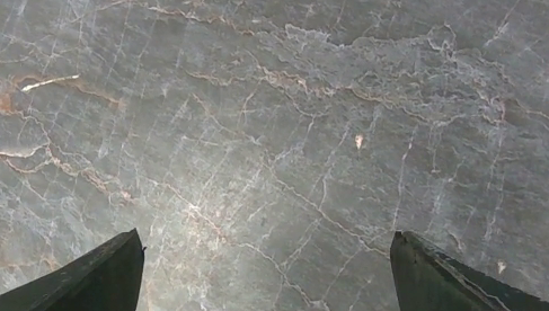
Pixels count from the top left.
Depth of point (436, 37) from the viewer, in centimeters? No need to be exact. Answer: about 20 centimeters
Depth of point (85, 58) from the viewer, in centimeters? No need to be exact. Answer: about 24 centimeters
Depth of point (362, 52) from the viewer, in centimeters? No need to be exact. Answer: about 21 centimeters
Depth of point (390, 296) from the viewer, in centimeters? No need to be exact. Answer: about 19 centimeters
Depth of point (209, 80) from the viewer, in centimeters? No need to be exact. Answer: about 22 centimeters
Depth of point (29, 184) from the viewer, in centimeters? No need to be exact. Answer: about 24 centimeters
